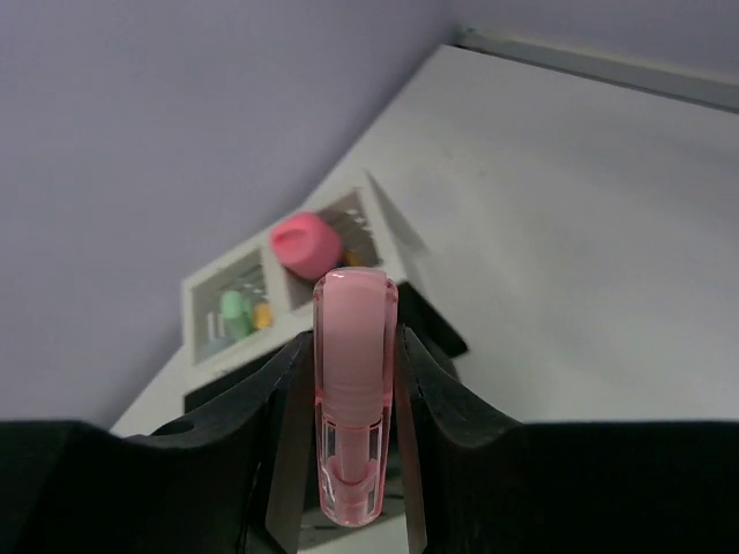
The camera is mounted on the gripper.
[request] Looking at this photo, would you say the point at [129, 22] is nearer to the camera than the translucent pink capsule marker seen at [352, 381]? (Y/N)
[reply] N.
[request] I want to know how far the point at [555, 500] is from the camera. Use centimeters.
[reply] 3.0 cm.
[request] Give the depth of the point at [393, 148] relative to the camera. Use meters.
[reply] Maybe 0.536 m.
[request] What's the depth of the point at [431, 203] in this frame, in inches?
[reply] About 18.6 in from the camera.
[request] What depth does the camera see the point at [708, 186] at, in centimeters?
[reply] Approximately 35.3 cm.
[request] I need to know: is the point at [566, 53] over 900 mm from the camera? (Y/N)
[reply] N.
